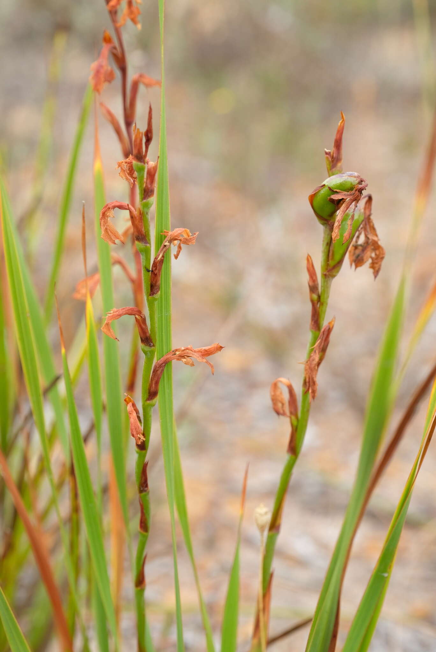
what depth is the narrow grass-like leaf seen at <66, 202> at
(in inches) Number only.
10.4

As seen in the photo, which lies farther from the camera: the green strap-like leaf seen at <88, 505> or the green seed capsule seen at <338, 244>?
green strap-like leaf

Find the depth of the point at <154, 399>. (in inches) Number only.
7.0

Report the depth value at the green stem seen at <302, 420>. (in inches) Number only.
7.3

What is the distance between the withered orange flower seen at <367, 243> and the green stem seen at <302, 420>, measured point to point? (in inches) Number only.
1.9

